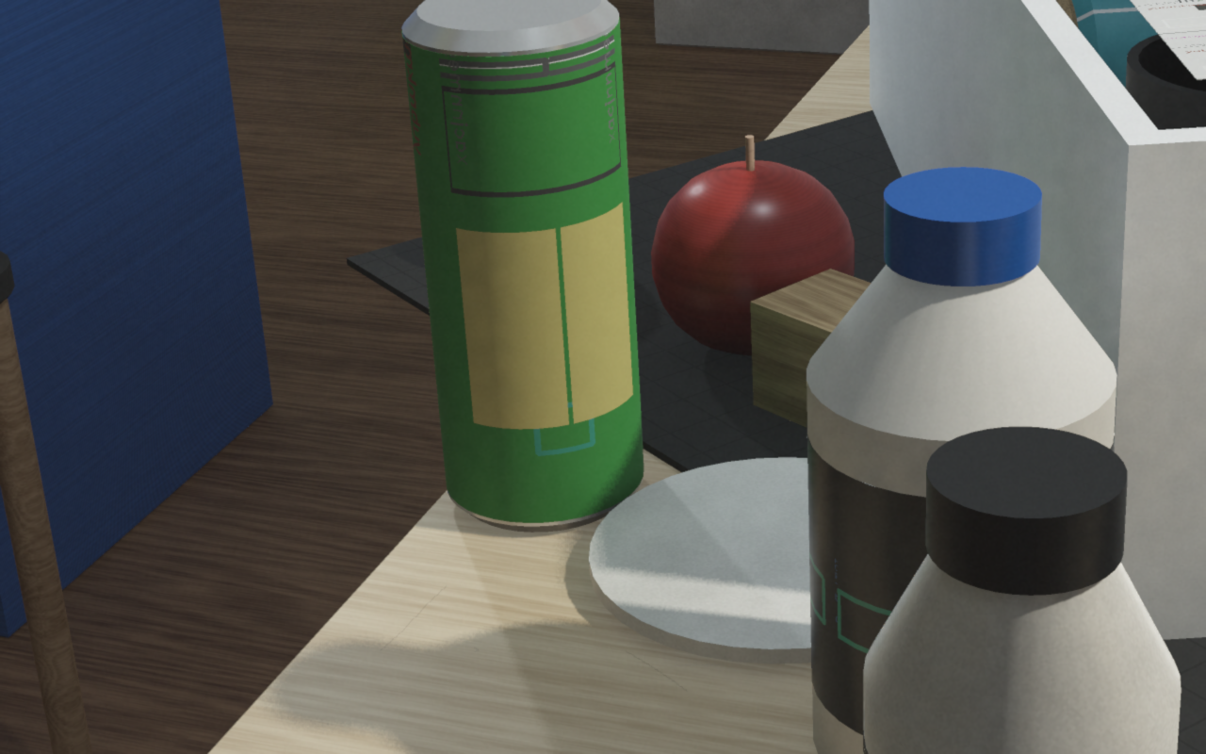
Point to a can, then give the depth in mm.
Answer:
(528,255), 529 mm

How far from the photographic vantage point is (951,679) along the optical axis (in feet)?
1.08

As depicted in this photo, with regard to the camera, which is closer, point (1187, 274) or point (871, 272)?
point (1187, 274)

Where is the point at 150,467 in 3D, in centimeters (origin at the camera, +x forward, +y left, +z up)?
(208.3, 43.2, -8.6)

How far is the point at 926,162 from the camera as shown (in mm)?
723

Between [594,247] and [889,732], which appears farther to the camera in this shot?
[594,247]

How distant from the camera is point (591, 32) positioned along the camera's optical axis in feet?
1.69

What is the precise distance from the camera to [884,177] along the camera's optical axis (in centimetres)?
78.4

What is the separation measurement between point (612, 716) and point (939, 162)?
10.79 inches

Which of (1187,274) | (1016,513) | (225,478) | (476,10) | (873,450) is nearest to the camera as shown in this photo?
(1016,513)

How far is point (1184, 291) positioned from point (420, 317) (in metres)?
2.06

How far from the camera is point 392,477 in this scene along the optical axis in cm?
213.8

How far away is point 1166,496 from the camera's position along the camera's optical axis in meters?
0.48

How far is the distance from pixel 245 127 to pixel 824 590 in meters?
2.81

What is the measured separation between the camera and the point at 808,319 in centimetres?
59.4

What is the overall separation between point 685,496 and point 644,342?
0.11 m

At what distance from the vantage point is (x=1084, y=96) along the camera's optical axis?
486 mm

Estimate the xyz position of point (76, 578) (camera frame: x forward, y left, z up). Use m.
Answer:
(1.992, 0.481, -0.184)
